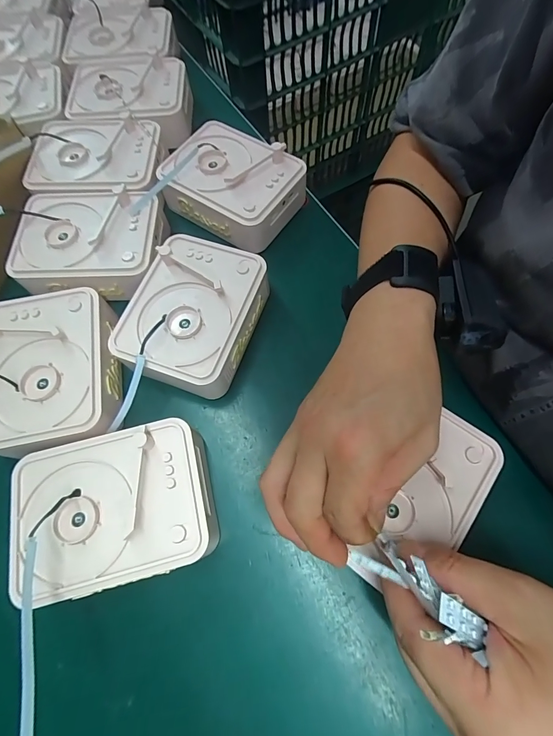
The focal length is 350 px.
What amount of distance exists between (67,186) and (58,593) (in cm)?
34.1

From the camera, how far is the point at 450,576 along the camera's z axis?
0.179m

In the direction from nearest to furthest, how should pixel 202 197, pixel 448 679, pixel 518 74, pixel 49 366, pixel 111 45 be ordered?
pixel 448 679
pixel 518 74
pixel 49 366
pixel 202 197
pixel 111 45

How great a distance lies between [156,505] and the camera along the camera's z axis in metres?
0.233

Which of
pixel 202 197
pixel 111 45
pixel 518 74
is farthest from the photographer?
pixel 111 45

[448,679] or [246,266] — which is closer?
[448,679]

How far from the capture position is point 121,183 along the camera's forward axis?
0.331m

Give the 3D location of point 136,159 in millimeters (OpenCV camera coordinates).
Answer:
(-140, -209, 349)

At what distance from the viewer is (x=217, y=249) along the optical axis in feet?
1.006

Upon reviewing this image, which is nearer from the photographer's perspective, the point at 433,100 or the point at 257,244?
the point at 433,100

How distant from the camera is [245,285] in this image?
0.959ft

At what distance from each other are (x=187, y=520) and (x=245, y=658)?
0.346 feet

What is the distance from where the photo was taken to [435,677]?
15.2cm

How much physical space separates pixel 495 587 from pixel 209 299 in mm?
258

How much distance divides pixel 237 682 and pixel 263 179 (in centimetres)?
40.4

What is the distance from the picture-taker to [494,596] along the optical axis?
6.49 inches

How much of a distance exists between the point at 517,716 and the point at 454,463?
128 millimetres

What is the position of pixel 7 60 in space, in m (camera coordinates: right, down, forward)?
(-0.311, -0.357, 0.404)

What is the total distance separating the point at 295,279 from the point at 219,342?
0.396 feet

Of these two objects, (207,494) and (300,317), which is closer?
(207,494)

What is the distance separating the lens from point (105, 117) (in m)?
0.366

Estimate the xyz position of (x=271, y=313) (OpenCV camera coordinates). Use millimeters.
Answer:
(-5, -53, 339)

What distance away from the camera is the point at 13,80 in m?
0.390
